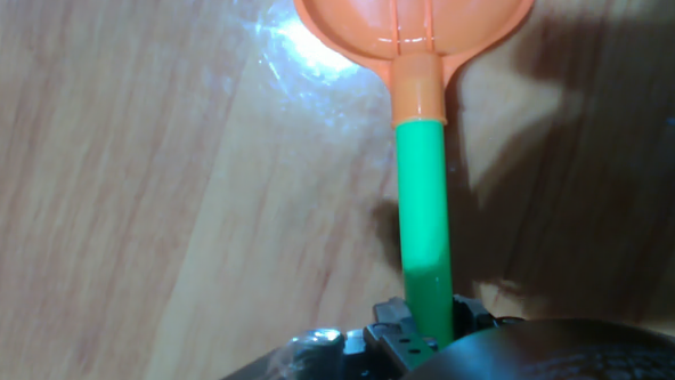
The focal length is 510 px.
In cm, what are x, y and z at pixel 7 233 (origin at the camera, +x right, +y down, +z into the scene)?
(-20.4, 2.7, 32.0)

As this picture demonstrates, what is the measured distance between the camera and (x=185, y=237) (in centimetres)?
30.5

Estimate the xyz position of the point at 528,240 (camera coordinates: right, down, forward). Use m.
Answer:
(0.103, 0.027, 0.279)

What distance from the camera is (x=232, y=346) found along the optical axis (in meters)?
0.319

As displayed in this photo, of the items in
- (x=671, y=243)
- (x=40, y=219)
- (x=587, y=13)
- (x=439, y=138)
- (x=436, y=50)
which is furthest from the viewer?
(x=40, y=219)

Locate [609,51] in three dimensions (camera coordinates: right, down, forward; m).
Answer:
(0.131, -0.066, 0.251)

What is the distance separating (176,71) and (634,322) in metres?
0.284

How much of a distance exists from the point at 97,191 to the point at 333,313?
6.16 inches

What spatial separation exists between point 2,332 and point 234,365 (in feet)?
0.515

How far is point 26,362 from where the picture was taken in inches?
13.45

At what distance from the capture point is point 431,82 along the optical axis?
193 mm

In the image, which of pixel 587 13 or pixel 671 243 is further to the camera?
pixel 671 243

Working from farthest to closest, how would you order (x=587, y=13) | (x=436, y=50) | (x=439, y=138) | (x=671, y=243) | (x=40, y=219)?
(x=40, y=219) → (x=671, y=243) → (x=587, y=13) → (x=436, y=50) → (x=439, y=138)

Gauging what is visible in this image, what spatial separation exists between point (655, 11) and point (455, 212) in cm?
13.3

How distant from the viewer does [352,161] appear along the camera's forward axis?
0.280 meters

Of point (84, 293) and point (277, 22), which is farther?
point (84, 293)

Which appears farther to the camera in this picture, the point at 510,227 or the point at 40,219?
the point at 40,219

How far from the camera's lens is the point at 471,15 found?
21.1 centimetres

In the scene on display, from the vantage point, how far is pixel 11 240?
32.0cm

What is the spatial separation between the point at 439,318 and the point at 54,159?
0.245m

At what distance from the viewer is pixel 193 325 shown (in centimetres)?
31.9

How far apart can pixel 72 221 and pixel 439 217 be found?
0.234 metres

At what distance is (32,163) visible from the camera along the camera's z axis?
30.6 centimetres
